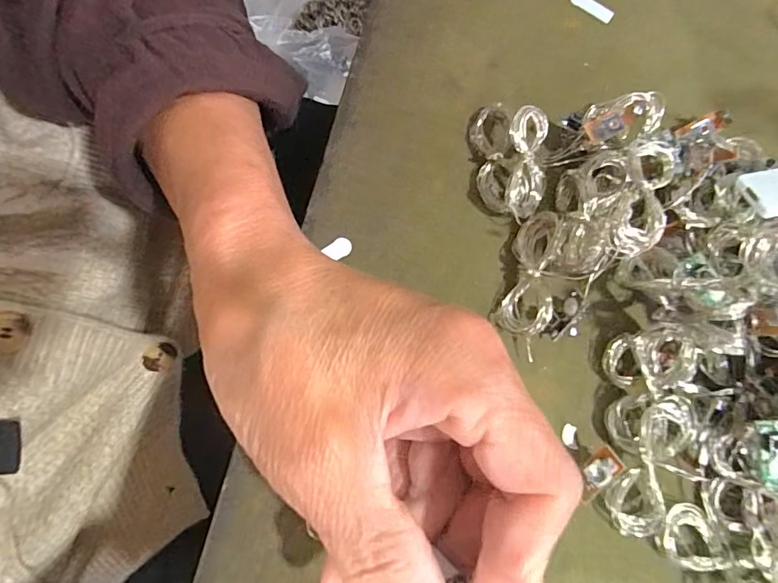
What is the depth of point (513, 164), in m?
0.19
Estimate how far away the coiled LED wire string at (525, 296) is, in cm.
19.1
